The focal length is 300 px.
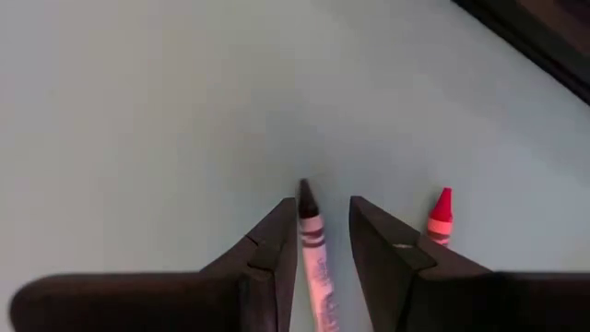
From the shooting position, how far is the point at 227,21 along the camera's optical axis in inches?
4.17

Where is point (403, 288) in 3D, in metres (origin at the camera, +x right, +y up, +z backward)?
(0.024, -0.027, -0.065)

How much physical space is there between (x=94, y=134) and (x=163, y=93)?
29 mm

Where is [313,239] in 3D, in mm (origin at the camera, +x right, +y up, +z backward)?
(7, -27, -113)

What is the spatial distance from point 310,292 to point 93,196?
0.295ft

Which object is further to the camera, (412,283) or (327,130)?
(327,130)

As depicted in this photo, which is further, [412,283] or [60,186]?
[60,186]

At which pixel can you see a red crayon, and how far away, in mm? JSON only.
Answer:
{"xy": [441, 219], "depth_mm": 114}

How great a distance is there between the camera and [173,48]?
10.6cm

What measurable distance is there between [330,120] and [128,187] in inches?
3.12

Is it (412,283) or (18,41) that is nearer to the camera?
(412,283)

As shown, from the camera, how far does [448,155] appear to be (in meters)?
0.116

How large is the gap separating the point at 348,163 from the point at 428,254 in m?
0.054

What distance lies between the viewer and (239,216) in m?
0.115

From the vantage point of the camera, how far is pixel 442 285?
0.168ft

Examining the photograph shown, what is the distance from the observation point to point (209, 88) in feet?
0.356

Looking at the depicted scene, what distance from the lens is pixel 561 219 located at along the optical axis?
121 millimetres

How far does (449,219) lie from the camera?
0.375 ft
